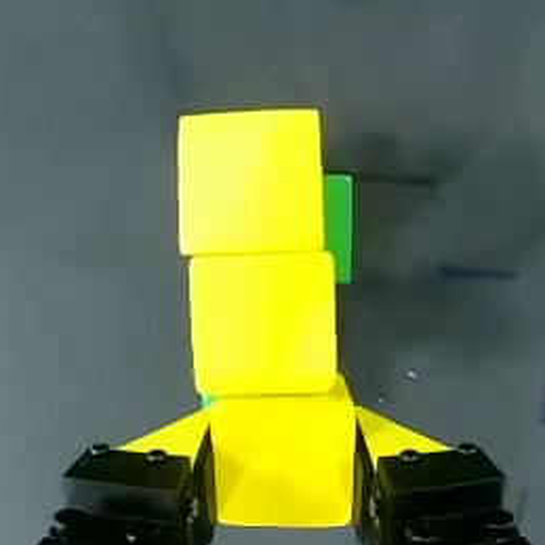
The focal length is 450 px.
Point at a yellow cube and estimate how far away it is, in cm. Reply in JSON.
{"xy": [251, 167], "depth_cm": 9.1}
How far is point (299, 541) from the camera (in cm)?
17.9
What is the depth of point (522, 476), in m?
0.178
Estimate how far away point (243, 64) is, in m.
0.179
